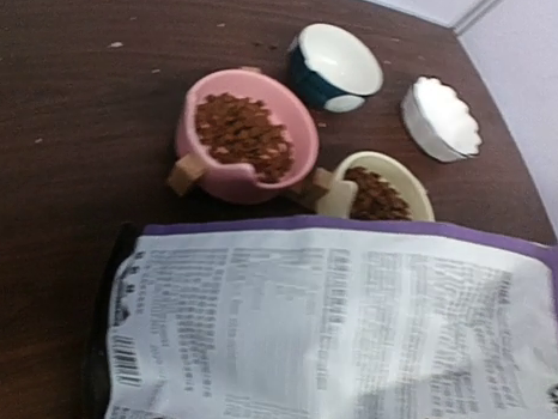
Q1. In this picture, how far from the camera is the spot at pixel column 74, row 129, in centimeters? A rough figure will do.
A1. It's roughly 33 cm from the lens.

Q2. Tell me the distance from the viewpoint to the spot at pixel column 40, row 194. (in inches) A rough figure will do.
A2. The depth is 12 in.

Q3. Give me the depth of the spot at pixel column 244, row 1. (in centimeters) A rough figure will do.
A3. Around 51 cm.

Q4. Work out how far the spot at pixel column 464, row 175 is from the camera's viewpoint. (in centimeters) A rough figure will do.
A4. Roughly 58 cm.

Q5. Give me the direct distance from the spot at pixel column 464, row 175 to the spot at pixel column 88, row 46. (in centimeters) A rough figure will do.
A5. Around 54 cm, point to point.

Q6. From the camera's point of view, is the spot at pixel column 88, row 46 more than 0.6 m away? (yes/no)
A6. no

